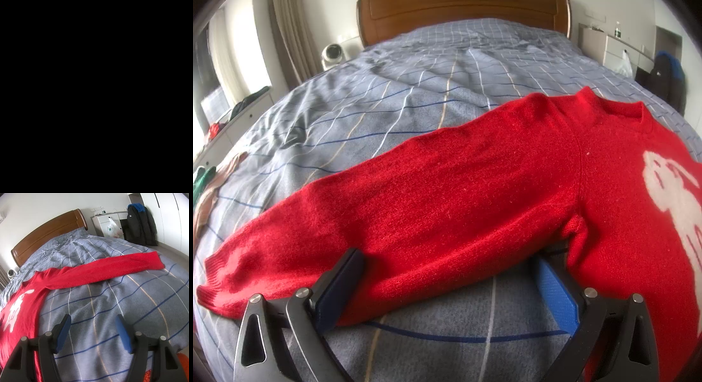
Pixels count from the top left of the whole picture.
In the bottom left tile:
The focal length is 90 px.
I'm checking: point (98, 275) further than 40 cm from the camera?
nope
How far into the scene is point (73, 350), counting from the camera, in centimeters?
It's roughly 11.0 cm from the lens.
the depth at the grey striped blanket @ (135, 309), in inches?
Depth: 4.6 in.
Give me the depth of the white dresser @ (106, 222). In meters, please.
About 1.255 m from the camera.
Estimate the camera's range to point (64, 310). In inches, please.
Estimated at 6.7 in.
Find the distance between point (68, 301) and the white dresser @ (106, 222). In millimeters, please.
It's about 1609 mm.
